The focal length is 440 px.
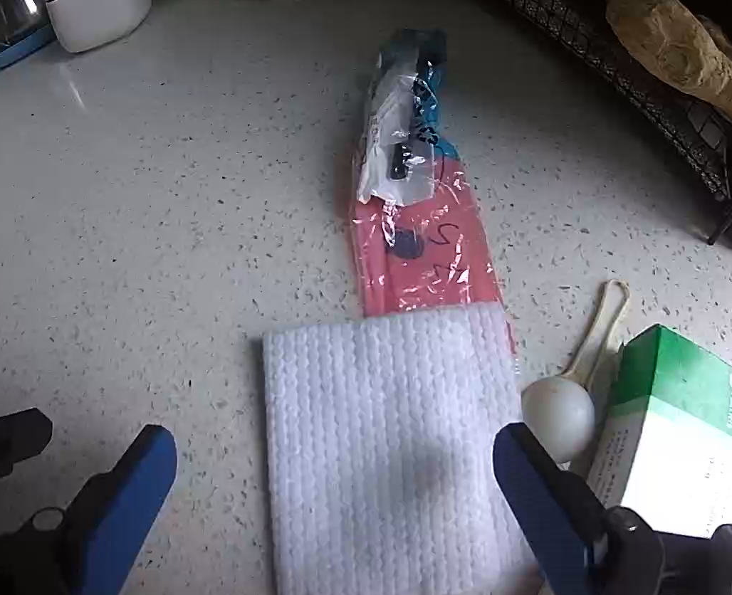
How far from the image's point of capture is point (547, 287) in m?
0.162

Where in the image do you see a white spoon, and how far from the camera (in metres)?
[561, 407], 0.130 metres

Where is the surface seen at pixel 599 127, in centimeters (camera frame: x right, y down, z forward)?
(13.6, -9.8, 21.0)

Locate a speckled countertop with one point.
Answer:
(105, 194)

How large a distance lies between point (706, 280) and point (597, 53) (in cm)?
14.2

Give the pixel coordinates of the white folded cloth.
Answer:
(389,457)

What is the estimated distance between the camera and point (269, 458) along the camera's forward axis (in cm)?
13.0

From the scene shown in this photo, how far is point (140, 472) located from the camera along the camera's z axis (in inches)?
3.29

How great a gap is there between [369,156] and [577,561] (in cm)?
15.7

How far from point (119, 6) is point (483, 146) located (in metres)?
0.307

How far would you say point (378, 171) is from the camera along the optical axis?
0.557ft

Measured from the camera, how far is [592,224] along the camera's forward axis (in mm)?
177

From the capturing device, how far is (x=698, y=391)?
11.3cm

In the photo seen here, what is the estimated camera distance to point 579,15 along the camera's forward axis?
198 mm

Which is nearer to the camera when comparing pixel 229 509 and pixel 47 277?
pixel 229 509

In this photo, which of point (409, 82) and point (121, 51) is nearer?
point (409, 82)

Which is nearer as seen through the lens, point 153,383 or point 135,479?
point 135,479

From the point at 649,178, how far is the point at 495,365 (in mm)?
150

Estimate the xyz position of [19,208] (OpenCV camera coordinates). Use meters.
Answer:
(-0.202, -0.054, 0.190)

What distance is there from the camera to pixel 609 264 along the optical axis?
0.167 metres
